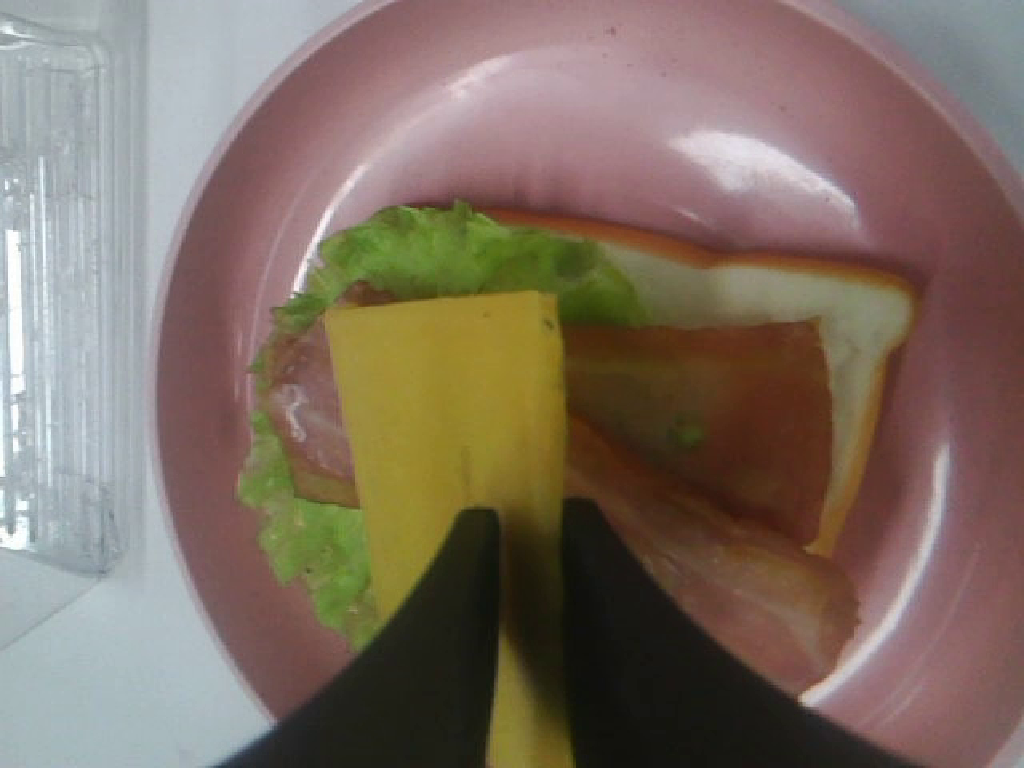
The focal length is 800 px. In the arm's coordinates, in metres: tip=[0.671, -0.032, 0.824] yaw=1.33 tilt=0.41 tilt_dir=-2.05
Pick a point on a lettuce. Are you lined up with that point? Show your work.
Lettuce: at (410, 252)
Spot straight below the gripper: (513, 562)
Offset right in the picture ≈ -0.048 m
Offset up in the picture ≈ 0.037 m
Picture right, in the arm's axes = (cos(yaw), sin(yaw)) = (cos(1.33), sin(1.33)) = (0.238, 0.971)
Picture up, in the arm's axes = (-sin(yaw), cos(yaw)) = (-0.971, 0.238)
Move = offset right × picture right + offset up × picture up = -0.048 × (0.238, 0.971) + 0.037 × (-0.971, 0.238) = (-0.047, -0.038) m
Target = tip + move = (0.671, -0.032) + (-0.047, -0.038) = (0.624, -0.070) m
Distance to move = √((-0.047)² + (-0.038)²) = 0.060 m
Lined up (within 0.02 m)? 0.060 ≥ 0.02, so no
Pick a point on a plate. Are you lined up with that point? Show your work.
Plate: at (738, 124)
Spot straight below the gripper: (513, 562)
Offset right in the picture ≈ 0.018 m
Offset up in the picture ≈ 0.064 m
Picture right, in the arm's axes = (cos(yaw), sin(yaw)) = (cos(1.33), sin(1.33)) = (0.238, 0.971)
Picture up, in the arm's axes = (-sin(yaw), cos(yaw)) = (-0.971, 0.238)
Move = offset right × picture right + offset up × picture up = 0.018 × (0.238, 0.971) + 0.064 × (-0.971, 0.238) = (-0.058, 0.033) m
Target = tip + move = (0.671, -0.032) + (-0.058, 0.033) = (0.613, 0.001) m
Distance to move = √((-0.058)² + 0.033²) = 0.067 m
Lined up (within 0.02 m)? 0.067 ≥ 0.02, so no
